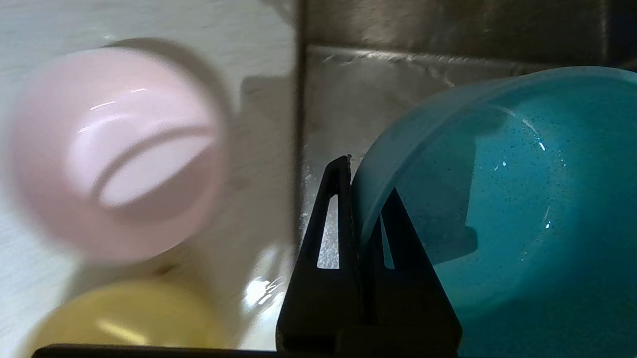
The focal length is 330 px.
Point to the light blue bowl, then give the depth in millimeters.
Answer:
(503, 200), 155 millimeters

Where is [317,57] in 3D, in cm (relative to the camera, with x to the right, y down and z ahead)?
(0.0, -16.3, 44.8)

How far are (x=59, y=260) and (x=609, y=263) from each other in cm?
30.4

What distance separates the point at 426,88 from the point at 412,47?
0.060 m

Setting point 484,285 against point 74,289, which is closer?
point 484,285

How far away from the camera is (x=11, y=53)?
20.5 cm

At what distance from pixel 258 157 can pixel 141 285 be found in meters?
0.120

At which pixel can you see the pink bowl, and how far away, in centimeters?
[114, 154], 21.9 centimeters

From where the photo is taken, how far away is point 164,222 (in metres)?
0.222

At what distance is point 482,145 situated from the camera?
14.6 centimetres

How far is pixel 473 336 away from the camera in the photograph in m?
0.152

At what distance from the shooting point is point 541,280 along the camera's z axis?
0.156m

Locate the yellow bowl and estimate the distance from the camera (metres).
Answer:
(125, 317), 0.227 metres

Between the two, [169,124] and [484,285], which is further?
[169,124]

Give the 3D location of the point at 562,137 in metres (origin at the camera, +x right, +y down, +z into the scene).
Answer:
(0.105, -0.018, 0.141)

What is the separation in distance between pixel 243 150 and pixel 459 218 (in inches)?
5.95

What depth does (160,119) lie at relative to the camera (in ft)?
0.736

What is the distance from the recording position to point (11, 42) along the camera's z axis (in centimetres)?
20.5

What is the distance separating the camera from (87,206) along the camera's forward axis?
0.211m

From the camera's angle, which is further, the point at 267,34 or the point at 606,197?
the point at 267,34
